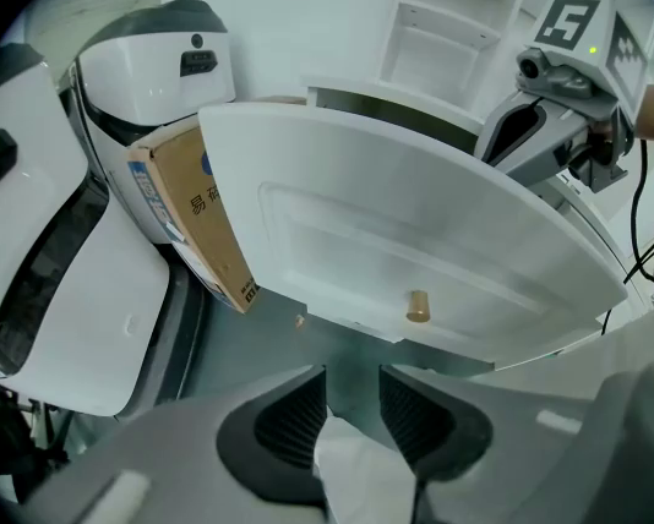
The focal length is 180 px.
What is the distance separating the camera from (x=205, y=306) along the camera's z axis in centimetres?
74.8

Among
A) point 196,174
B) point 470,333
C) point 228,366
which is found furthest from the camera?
point 228,366

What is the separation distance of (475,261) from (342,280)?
4.55 inches

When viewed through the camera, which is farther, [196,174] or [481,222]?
[196,174]

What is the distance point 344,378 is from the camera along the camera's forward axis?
24.74 inches

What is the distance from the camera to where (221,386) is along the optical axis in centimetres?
57.1

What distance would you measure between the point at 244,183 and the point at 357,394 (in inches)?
29.61

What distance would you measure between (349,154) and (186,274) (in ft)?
2.714

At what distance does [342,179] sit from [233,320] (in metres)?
0.805

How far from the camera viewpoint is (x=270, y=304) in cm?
77.6

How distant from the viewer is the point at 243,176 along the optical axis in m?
0.122

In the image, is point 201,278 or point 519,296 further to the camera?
point 201,278

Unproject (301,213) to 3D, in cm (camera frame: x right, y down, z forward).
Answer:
(-1.8, -3.5, 13.1)

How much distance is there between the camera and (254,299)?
0.766 m

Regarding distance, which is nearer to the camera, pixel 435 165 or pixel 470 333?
pixel 435 165

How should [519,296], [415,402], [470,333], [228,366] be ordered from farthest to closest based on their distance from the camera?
[228,366] → [470,333] → [519,296] → [415,402]

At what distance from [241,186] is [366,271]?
0.387ft

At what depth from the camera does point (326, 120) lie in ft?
0.257

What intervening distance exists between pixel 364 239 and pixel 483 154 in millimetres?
128

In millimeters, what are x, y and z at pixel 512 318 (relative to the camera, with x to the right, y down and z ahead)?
(174, 52, 119)

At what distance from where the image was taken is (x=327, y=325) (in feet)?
2.415

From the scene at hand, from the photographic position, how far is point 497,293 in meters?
0.109

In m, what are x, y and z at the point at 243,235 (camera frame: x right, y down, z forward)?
(-0.083, -0.027, 0.179)
